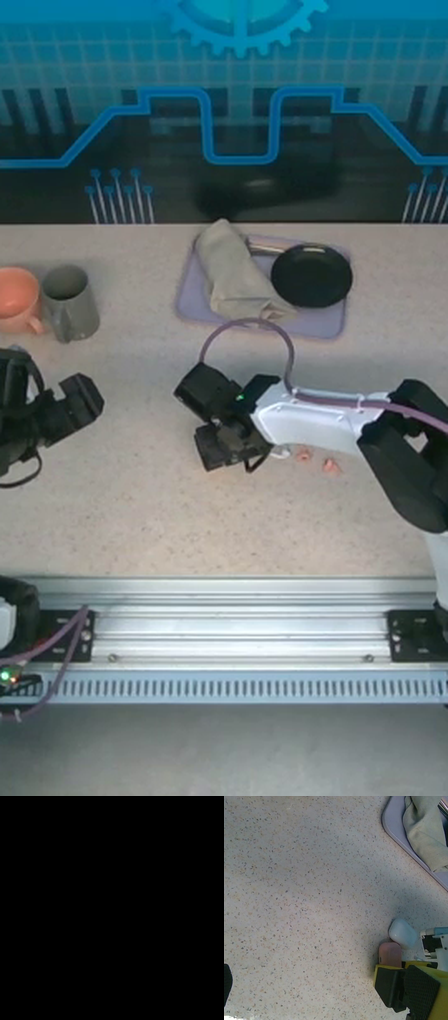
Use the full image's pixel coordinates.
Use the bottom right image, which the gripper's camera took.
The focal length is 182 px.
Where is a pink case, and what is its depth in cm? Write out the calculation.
Location: (390, 954)
Opposite edges: (378, 954), (401, 954)
Size in pixels = 401 − 378 = 23 px
Physical size ≈ 4.2 cm
Distance = focal length × physical size ÷ size in pixels = 182 × 4.2 ÷ 23 = 33.2 cm
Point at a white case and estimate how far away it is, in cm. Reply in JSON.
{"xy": [403, 932], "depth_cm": 33.3}
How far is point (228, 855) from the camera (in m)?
0.248
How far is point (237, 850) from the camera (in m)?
0.253
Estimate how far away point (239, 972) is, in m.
0.237
